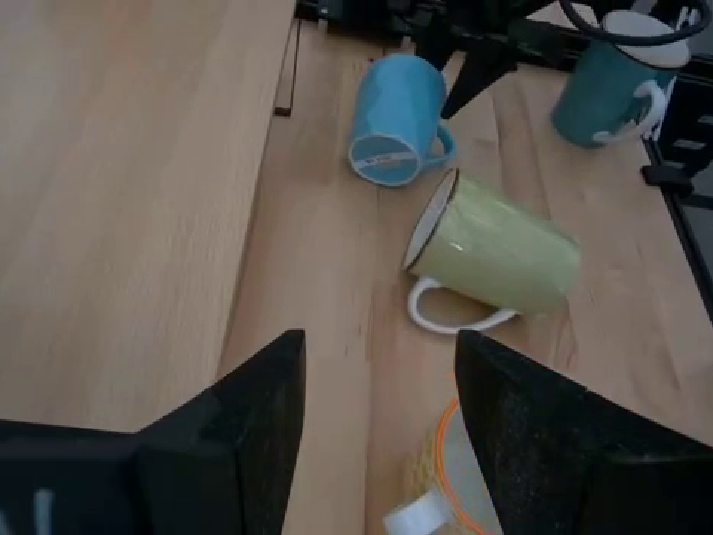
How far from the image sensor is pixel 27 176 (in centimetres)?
24.2

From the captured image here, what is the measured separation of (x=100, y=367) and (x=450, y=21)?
43.3 centimetres

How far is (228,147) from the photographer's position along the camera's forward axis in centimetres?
27.9

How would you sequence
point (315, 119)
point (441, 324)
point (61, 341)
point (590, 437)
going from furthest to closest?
1. point (315, 119)
2. point (441, 324)
3. point (61, 341)
4. point (590, 437)

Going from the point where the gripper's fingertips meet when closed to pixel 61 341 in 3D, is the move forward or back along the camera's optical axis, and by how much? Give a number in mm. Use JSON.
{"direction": "forward", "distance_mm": 93}

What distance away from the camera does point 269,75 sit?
32.2 cm

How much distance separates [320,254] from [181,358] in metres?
0.23

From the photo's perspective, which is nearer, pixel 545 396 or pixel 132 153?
pixel 545 396

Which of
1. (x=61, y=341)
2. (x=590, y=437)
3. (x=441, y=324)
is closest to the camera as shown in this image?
(x=590, y=437)

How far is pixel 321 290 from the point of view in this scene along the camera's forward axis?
41.0 centimetres

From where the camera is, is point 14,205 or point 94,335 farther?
point 14,205

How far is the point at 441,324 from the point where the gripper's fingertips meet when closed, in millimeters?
309

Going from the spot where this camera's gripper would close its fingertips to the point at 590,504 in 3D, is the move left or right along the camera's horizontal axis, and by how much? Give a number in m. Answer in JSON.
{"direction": "right", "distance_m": 0.022}

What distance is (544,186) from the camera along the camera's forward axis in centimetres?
53.2

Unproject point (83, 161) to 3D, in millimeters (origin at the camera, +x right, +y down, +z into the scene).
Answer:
(-147, -57, 254)

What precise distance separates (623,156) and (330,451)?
0.49 m

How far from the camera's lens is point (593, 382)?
41.3 centimetres

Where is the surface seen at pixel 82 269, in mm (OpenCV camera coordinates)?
(-129, 1, 221)

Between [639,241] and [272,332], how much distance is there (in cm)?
39.8

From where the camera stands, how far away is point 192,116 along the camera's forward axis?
287mm

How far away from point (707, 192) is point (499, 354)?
247.5cm

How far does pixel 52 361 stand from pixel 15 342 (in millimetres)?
19

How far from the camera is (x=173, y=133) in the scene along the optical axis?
277 mm

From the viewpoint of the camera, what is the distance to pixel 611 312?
45.6 cm

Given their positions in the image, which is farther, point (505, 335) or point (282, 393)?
point (505, 335)

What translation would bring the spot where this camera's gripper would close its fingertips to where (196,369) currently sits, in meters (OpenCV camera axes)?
(-0.077, 0.024, 0.098)

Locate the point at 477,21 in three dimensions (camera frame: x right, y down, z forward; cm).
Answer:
(11.1, -22.6, 44.4)
